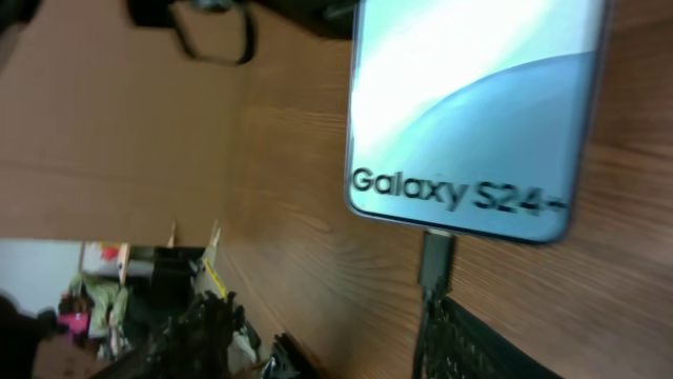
Measured along the approach axis, the fingertips are short of the smartphone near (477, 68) by 4.7 cm.
With the gripper as reference, the smartphone sits to the right.
